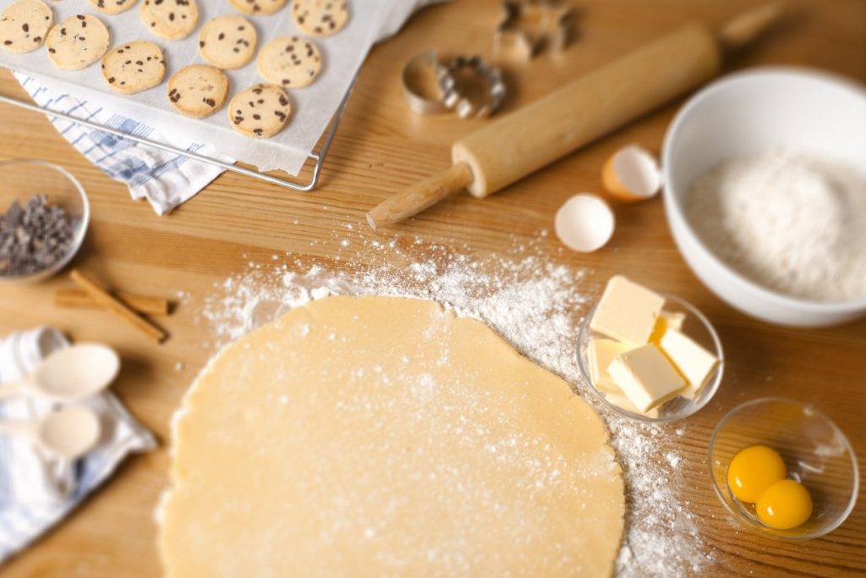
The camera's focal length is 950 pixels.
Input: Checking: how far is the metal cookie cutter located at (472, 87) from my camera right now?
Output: About 0.767 m from the camera.
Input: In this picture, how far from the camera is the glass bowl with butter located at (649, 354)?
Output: 0.650 m, roughly.
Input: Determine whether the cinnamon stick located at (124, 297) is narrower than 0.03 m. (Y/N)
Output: Y
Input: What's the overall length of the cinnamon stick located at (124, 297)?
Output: close to 0.078 m
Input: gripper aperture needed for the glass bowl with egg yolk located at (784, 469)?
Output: 0.110 m
